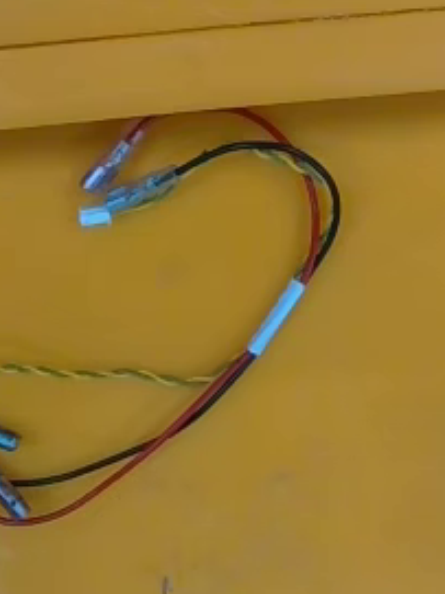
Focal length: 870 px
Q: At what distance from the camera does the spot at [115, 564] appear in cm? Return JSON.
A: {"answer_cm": 26.8}
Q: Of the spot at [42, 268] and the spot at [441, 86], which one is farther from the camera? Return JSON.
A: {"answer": "spot at [42, 268]"}
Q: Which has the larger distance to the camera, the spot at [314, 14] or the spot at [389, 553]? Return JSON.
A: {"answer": "spot at [389, 553]"}
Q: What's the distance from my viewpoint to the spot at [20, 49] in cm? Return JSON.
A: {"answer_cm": 15.9}
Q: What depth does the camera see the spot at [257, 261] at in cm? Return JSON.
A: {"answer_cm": 23.8}
